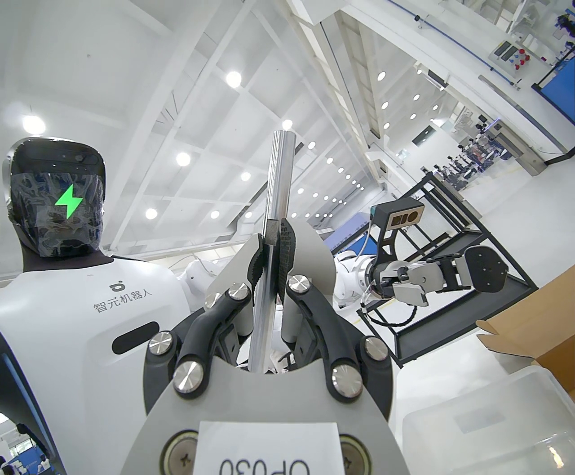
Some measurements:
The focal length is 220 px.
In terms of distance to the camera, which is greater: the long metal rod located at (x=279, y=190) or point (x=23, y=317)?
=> Point (x=23, y=317)
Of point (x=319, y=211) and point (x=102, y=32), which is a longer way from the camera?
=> Point (x=319, y=211)
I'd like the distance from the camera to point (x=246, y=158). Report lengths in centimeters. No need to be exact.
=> 462 cm
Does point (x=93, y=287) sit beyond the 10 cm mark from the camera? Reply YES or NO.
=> YES
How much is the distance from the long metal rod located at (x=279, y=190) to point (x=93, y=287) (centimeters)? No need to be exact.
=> 34 cm
